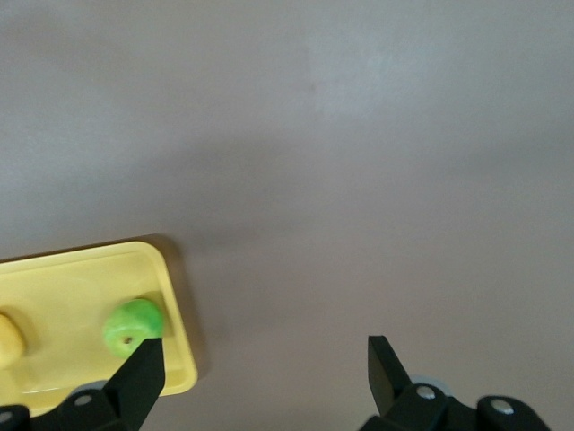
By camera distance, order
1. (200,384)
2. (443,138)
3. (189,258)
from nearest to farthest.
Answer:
1. (443,138)
2. (189,258)
3. (200,384)

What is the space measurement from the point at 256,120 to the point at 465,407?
1.377 feet

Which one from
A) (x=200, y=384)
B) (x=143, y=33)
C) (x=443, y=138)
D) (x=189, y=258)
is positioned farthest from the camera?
(x=200, y=384)

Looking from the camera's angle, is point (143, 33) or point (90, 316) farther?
point (90, 316)

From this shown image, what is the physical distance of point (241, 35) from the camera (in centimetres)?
43.8

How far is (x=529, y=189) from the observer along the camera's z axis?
50.5 cm

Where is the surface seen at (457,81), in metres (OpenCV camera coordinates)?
(0.225, -0.181, 0.460)

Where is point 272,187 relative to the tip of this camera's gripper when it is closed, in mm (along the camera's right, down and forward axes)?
(-13, -102, 330)

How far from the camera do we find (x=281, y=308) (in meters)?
0.55

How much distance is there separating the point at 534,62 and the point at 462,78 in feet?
0.31

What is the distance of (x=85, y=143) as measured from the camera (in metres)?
0.47

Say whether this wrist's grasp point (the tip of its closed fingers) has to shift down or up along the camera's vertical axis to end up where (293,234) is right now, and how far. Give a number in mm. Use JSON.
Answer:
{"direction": "up", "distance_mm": 33}

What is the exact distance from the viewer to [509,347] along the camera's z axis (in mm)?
579

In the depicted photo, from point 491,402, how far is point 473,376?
0.60 metres

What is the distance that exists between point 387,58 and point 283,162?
0.627ft

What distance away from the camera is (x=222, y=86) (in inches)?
17.90

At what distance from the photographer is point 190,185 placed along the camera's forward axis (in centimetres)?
49.0

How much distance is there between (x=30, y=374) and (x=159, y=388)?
1.938ft

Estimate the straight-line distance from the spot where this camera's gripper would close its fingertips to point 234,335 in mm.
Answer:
424

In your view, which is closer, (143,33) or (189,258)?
(143,33)

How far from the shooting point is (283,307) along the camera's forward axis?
54.8 cm

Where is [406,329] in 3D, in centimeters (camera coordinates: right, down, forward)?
(19.2, 18.5, 56.5)

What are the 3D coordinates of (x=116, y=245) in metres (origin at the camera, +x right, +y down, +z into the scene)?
(-0.241, 0.040, 0.480)

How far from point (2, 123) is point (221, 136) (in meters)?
0.29

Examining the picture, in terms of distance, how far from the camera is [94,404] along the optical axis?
10.1 cm

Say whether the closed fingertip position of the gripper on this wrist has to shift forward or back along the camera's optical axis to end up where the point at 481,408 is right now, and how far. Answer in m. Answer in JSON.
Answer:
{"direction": "back", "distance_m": 0.067}

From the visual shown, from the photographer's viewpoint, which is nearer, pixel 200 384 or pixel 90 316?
pixel 90 316
